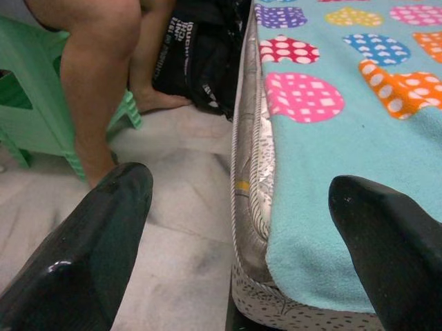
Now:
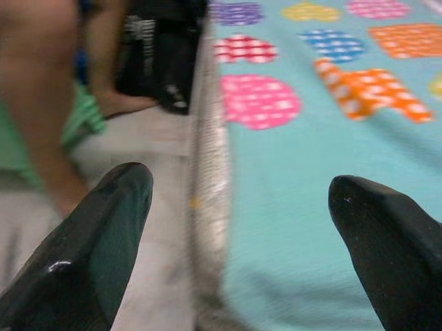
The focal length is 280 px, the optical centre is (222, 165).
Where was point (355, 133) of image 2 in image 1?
[399, 131]
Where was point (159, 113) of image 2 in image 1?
[193, 111]
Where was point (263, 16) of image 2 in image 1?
[305, 20]
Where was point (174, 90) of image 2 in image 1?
[208, 90]
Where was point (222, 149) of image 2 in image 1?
[269, 139]
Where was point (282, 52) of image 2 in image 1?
[325, 53]
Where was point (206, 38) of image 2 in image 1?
[251, 39]
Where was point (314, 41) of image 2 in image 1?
[358, 45]
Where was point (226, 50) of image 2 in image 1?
[271, 50]
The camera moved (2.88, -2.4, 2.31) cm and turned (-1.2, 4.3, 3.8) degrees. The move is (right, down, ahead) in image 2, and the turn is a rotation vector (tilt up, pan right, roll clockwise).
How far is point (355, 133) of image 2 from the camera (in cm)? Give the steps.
In image 1: (399, 131)
Lens distortion: small
Corrected for the turn = (399, 131) rotated by (1.2, -4.3, -3.8) degrees = (369, 116)
Disparity in y = 116 - 133 = -17 px
Pixels from centre = 116 - 165 = -49 px
Depth = (focal length * move down - pixels from centre * move ahead) / disparity = (280 * (-2.4) - (-49) * 2.31) / (-17) = (-672 - (-113.19)) / (-17) = -558.81 / (-17) = 32.9 cm
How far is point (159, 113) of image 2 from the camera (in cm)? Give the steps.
In image 1: (193, 111)
Lens distortion: small
Corrected for the turn = (193, 111) rotated by (1.2, -4.3, -3.8) degrees = (168, 107)
Disparity in x = 168 - 159 = 9 px, too small to triangulate
Depth by eye ≈ 104.4 cm
